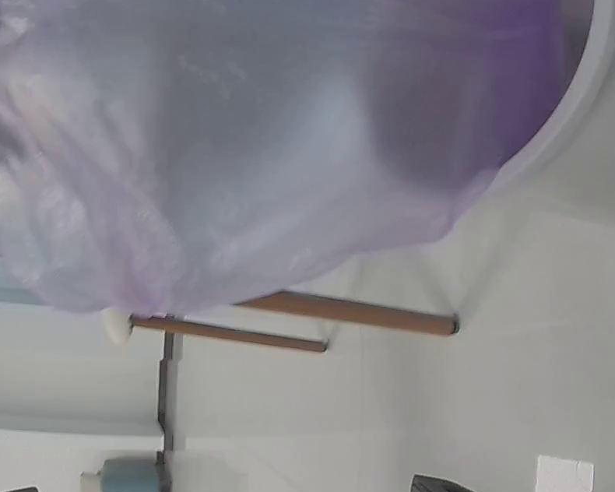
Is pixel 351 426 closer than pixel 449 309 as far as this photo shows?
No

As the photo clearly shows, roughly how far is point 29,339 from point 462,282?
3.577 m

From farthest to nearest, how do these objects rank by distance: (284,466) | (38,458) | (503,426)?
(38,458), (284,466), (503,426)

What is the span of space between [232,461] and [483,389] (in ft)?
3.984

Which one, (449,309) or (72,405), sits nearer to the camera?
(449,309)

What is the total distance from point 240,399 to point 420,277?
100.5 cm

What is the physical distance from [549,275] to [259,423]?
3.278 ft

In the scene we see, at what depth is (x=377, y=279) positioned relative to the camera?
2.314ft

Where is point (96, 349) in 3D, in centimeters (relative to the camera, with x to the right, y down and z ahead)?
(-183.0, 87.9, 312.9)

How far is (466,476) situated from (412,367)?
0.177m

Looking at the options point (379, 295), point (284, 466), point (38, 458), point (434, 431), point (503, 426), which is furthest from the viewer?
point (38, 458)

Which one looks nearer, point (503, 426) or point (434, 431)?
point (503, 426)

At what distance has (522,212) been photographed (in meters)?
0.447

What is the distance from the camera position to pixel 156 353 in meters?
3.354

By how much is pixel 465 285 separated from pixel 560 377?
173 millimetres

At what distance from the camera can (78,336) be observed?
10.114ft

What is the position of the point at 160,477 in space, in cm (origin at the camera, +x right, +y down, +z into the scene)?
(-121.6, 198.2, 296.2)

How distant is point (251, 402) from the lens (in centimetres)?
126.2

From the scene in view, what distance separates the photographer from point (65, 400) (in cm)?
292.2

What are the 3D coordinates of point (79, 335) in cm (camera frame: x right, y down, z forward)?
(-196.7, 75.6, 309.1)

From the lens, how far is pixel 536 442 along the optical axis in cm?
37.2

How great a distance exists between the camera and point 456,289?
528mm

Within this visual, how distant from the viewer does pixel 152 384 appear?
3.272 m
